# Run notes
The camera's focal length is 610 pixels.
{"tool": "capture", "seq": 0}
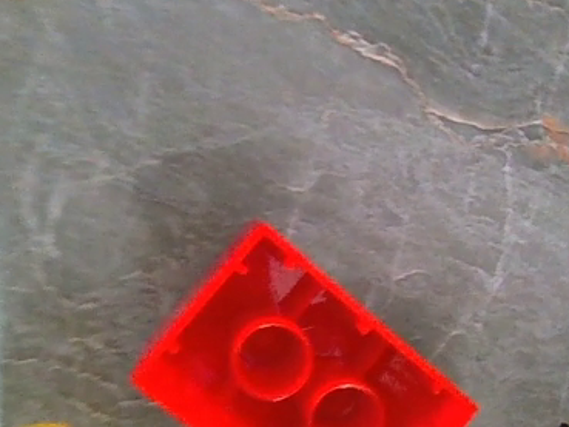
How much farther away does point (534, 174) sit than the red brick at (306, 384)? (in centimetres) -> 2.2
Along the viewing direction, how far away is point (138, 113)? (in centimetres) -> 11.3
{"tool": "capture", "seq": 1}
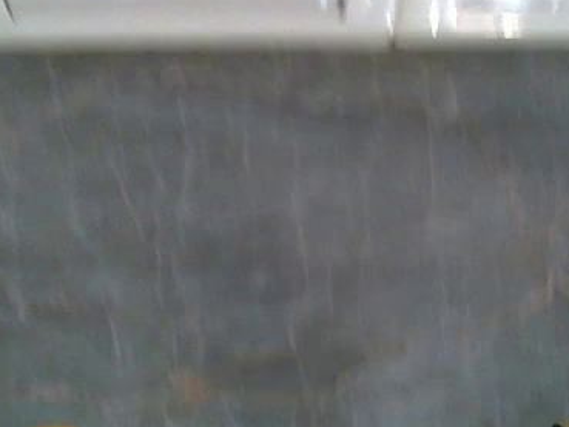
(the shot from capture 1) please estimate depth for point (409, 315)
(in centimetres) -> 19.5
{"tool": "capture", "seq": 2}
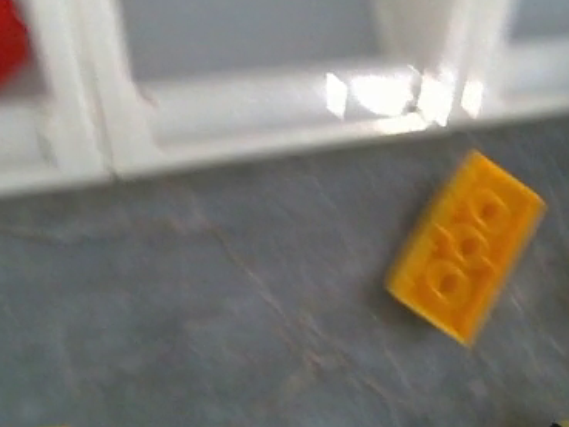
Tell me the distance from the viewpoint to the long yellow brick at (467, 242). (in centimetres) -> 22.1
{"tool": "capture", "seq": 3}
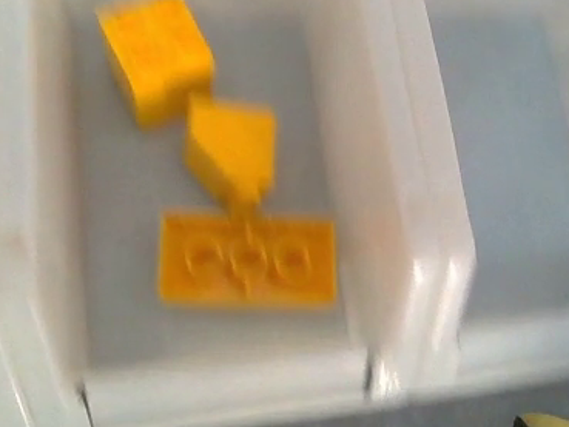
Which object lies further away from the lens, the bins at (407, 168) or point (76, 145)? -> point (76, 145)
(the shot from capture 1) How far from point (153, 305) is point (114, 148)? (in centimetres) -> 5.2
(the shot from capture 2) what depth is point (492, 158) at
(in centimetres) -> 25.1
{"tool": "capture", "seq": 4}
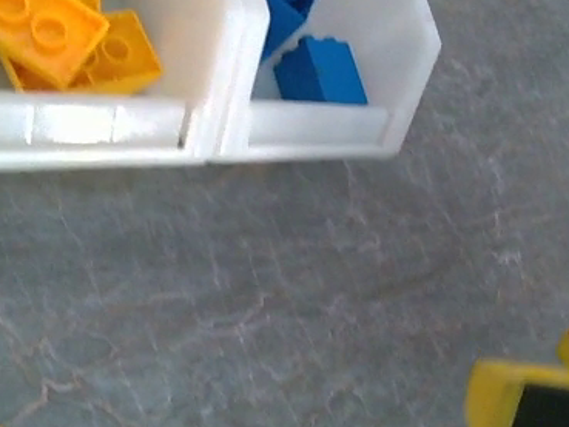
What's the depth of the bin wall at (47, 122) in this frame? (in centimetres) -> 21.7
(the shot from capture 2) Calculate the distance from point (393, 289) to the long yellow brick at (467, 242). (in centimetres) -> 3.5
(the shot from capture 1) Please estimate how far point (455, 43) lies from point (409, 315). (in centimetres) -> 9.3
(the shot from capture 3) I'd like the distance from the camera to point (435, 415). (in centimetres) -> 23.9
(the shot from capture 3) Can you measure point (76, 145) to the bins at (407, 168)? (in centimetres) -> 13.5
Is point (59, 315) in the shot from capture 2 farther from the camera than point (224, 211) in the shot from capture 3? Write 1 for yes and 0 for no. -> 0
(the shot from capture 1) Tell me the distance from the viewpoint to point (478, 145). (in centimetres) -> 20.3
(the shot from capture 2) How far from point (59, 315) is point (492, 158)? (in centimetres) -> 17.9
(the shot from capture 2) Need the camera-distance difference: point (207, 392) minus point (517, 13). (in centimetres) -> -5.2
